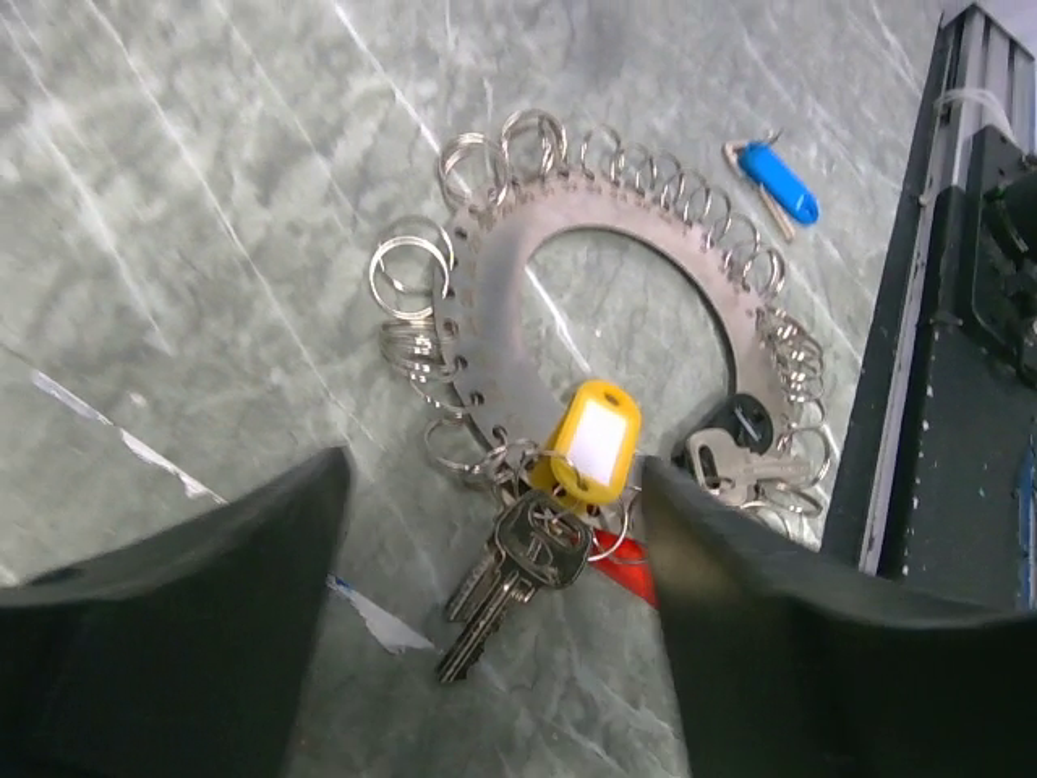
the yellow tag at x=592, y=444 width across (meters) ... 0.023
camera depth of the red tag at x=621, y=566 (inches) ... 7.1
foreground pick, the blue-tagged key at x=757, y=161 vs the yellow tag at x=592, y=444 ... yellow tag
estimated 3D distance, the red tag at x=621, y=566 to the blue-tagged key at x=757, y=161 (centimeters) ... 20.3
